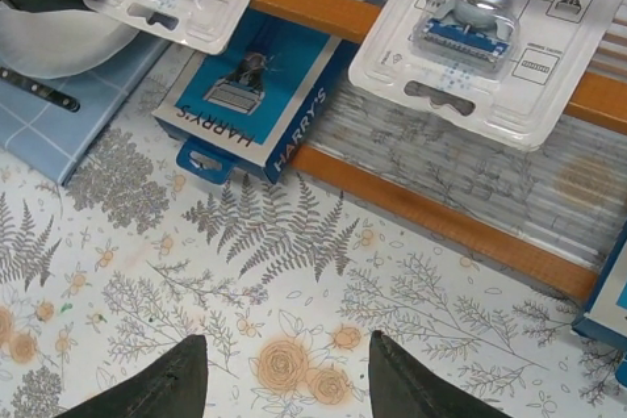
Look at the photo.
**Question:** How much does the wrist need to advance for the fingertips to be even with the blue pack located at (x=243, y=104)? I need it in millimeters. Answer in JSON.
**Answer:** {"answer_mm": 283}

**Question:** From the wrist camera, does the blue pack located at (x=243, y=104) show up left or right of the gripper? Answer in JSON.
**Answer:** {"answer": "left"}

